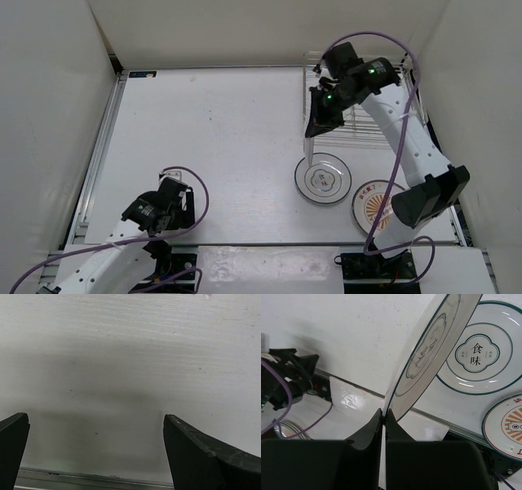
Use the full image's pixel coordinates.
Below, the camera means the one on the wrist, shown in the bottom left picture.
(1) Report the point-to-point distance between the spot at pixel (63, 327) and the spot at pixel (158, 471).
[A] 43.9 cm
[B] 12.0 cm
[C] 23.0 cm
[D] 6.3 cm
Solution: [B]
(2) Is the spot at pixel (158, 471) or is the spot at pixel (154, 300) the farther one from the camera?
[A] the spot at pixel (154, 300)
[B] the spot at pixel (158, 471)
Solution: [B]
(3) So how far away from us is the spot at pixel (63, 327) in this picture?
[A] 13.8 cm
[B] 7.6 cm
[C] 4.2 cm
Solution: [A]
(4) Along the viewing direction, how far away is the spot at pixel (41, 371)?
[A] 14.8 cm
[B] 28.9 cm
Solution: [A]
(5) What's the depth to the spot at pixel (35, 299)?
[A] 28.6 cm
[B] 13.1 cm
[C] 6.0 cm
Solution: [B]
